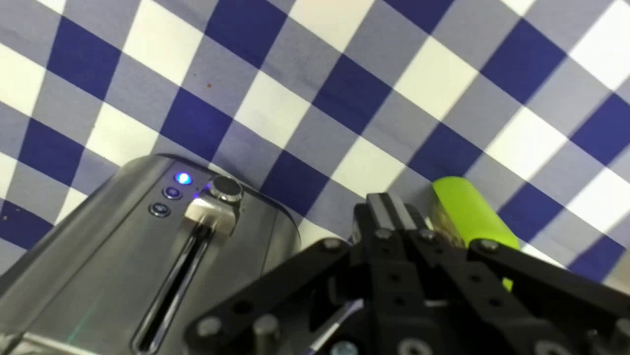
The real-world width of the round knob at (x=226, y=189) is close to 0.9 in.
The round knob at (x=226, y=189) lies at roughly 9.3 in from the camera.
